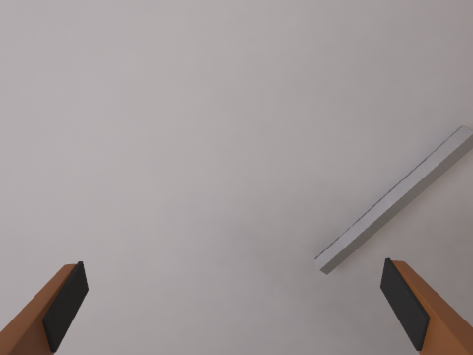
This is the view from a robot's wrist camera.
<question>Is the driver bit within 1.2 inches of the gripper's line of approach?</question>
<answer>No</answer>
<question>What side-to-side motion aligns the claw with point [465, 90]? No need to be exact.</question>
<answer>Right by 3 inches</answer>
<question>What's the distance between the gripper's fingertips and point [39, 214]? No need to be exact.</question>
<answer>Around 4 inches</answer>
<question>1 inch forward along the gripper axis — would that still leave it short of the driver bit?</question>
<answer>Yes</answer>
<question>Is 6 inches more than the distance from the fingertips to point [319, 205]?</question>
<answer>Yes</answer>
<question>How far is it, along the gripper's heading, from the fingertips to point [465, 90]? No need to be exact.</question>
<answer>Around 2 inches</answer>
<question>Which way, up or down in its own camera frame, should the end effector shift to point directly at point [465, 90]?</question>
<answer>Up</answer>
